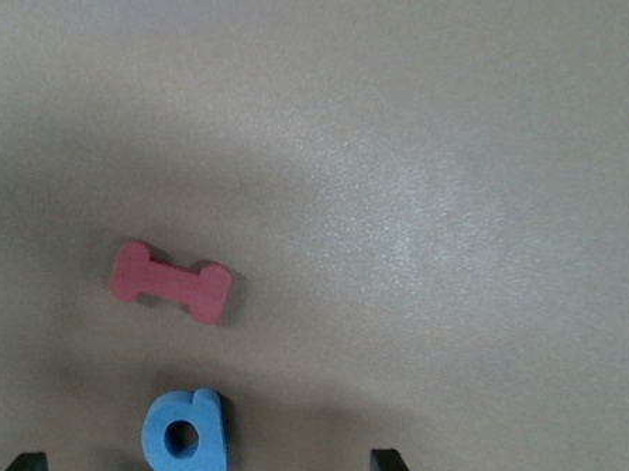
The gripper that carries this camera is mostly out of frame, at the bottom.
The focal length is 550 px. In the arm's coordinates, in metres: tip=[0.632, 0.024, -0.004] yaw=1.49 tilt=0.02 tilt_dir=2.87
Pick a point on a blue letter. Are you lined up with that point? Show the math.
Blue letter: at (192, 470)
Going straight down, the gripper lands at: (211, 460)
Offset right in the image ≈ -0.005 m
Offset up in the image ≈ 0.000 m
Image right, in the arm's axes = (cos(yaw), sin(yaw)) = (cos(1.49), sin(1.49)) = (0.081, 0.997)
Image up, in the arm's axes = (-sin(yaw), cos(yaw)) = (-0.997, 0.081)
Move = offset right · image right + offset up · image up = -0.005 · (0.081, 0.997) + 0.000 · (-0.997, 0.081) = (0.000, -0.005) m
New position = tip + move = (0.632, 0.024) + (0.000, -0.005) = (0.632, 0.019) m
Distance to move = √(0.000² + (-0.005)²) = 0.005 m
Lined up (within 0.02 m)? 0.005 < 0.02, so yes
